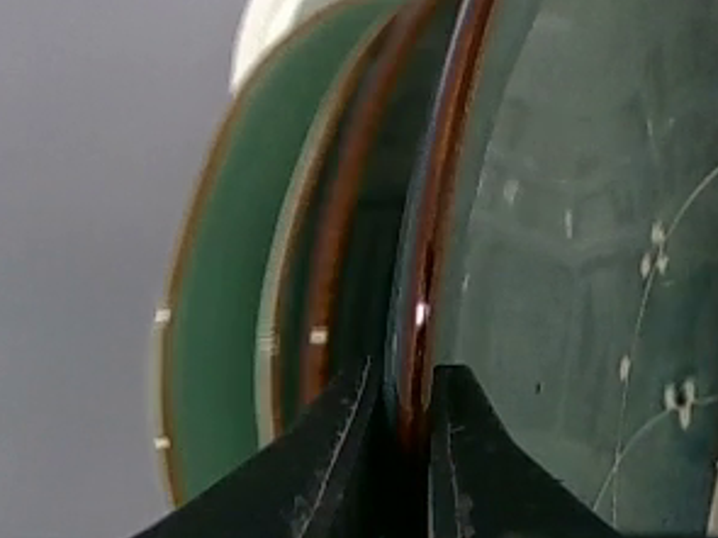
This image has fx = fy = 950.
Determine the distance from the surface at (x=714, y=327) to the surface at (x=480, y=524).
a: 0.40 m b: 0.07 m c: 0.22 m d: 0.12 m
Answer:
c: 0.22 m
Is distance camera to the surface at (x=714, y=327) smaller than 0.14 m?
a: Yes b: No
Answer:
b: No
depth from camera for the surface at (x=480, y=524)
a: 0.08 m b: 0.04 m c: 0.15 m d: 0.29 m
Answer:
a: 0.08 m
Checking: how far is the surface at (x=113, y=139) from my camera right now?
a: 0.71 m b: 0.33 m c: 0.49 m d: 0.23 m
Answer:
b: 0.33 m
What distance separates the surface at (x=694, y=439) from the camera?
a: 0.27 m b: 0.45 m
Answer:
a: 0.27 m
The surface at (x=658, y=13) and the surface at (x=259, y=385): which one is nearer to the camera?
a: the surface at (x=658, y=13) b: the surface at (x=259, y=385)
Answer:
b: the surface at (x=259, y=385)
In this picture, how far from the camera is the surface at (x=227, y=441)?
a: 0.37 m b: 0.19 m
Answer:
b: 0.19 m
